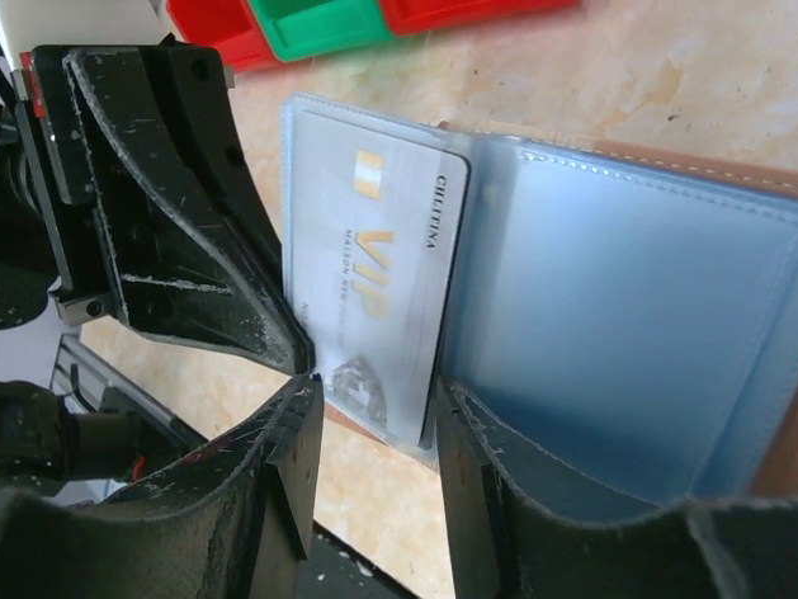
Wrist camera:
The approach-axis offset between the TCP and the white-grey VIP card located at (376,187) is 3 cm.
